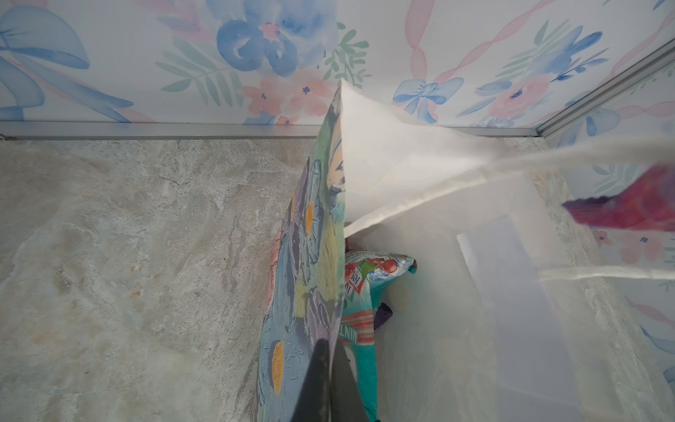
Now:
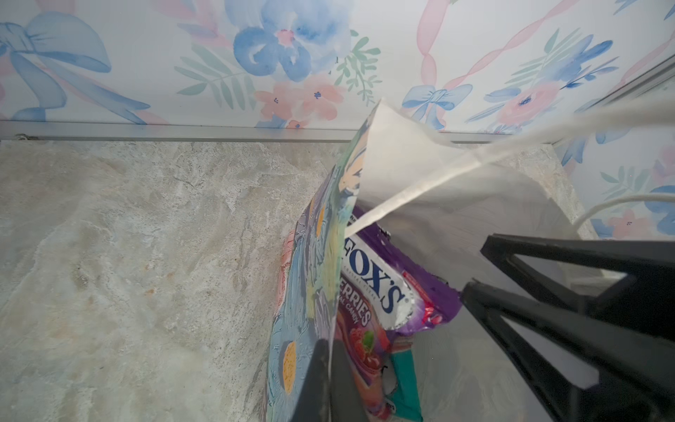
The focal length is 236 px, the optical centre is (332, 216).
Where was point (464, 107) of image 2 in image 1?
[456, 101]
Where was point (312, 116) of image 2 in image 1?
[302, 112]
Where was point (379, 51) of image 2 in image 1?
[367, 44]
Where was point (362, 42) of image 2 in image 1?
[350, 35]
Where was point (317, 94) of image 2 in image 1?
[306, 89]
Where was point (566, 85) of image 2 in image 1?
[557, 78]
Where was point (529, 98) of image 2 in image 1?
[521, 91]
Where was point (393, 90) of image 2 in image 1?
[383, 84]
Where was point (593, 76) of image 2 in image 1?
[583, 68]
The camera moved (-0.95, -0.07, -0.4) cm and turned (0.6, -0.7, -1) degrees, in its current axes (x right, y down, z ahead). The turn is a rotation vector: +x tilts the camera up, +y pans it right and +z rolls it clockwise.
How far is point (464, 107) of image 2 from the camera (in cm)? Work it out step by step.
Match in image 1: (456, 101)
Lens distortion: small, but non-square pixels can throw off triangulation
Depth ≈ 50.6 cm
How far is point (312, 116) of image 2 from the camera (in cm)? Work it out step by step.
Match in image 1: (302, 112)
Lens distortion: small
Without the rotation = (302, 112) rotated by (-0.6, 0.7, 1) degrees = (307, 115)
Shift in x = 307 - 312 = -5 px, too small to triangulate
Depth ≈ 42.8 cm
